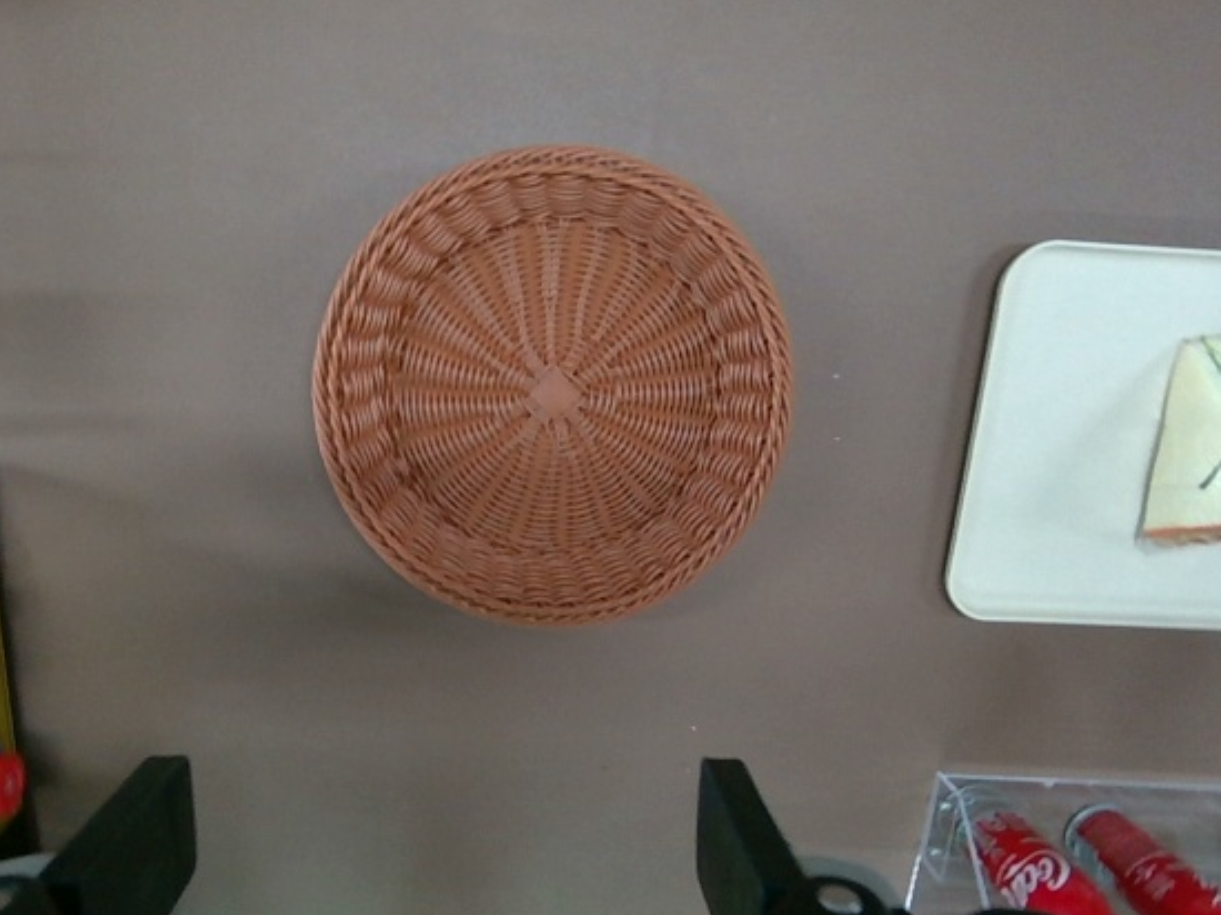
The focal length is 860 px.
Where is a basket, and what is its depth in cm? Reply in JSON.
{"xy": [551, 371], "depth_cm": 57.2}
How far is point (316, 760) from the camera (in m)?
0.64
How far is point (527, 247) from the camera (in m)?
0.55
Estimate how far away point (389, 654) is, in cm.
62.4
